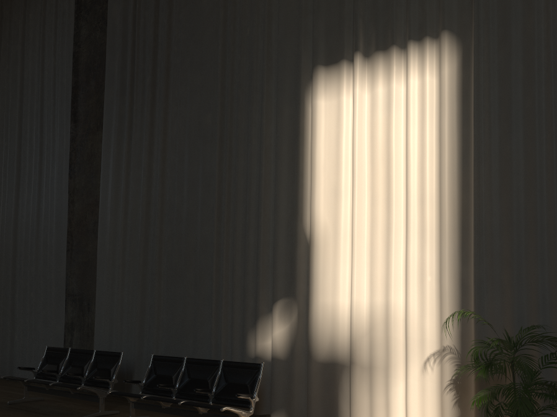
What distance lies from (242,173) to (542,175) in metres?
3.75

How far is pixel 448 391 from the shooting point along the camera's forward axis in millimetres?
5367

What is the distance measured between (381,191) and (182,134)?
3404 millimetres

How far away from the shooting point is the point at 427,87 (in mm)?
6168

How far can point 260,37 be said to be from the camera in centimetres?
774

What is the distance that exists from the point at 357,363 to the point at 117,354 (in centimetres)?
339

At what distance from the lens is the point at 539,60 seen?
5541 millimetres

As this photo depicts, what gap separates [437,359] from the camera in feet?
18.3

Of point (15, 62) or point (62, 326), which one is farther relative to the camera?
point (15, 62)

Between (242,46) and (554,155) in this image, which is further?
(242,46)

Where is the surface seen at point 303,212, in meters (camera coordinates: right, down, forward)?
(0.31, 0.06, 6.85)

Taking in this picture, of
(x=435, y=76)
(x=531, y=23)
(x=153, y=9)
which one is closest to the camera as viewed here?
(x=531, y=23)

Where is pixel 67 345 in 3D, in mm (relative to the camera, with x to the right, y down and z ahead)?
(-3738, 2411, 9443)

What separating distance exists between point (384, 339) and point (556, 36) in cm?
345

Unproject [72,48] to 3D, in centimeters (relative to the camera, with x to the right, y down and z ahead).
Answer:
(-368, -282, 1034)

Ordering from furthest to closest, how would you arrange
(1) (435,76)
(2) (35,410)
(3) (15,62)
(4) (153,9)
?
(3) (15,62)
(4) (153,9)
(2) (35,410)
(1) (435,76)

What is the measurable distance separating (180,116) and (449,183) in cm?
427

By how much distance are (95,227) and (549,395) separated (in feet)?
25.0

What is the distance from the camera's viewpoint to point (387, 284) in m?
5.98

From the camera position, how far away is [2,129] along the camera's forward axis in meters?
11.4

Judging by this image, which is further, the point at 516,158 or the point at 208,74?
the point at 208,74

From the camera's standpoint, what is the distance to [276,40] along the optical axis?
7625 millimetres

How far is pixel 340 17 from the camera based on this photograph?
6989 millimetres
